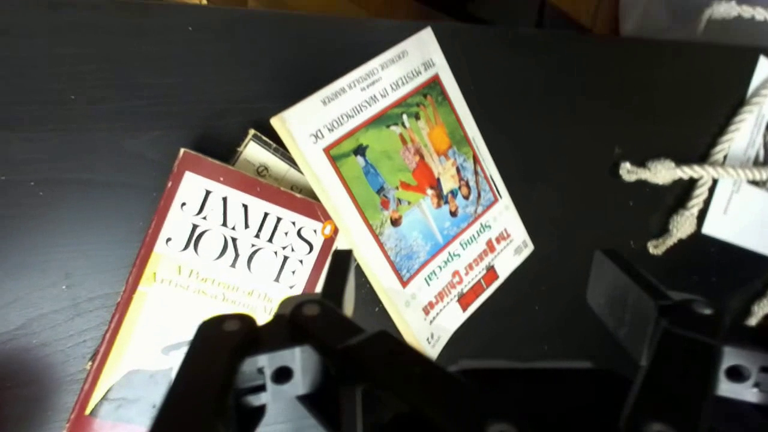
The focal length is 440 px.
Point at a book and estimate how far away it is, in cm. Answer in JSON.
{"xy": [382, 138], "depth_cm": 28.3}
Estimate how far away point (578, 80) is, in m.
0.361
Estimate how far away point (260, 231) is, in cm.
26.8
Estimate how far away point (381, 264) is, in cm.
28.4
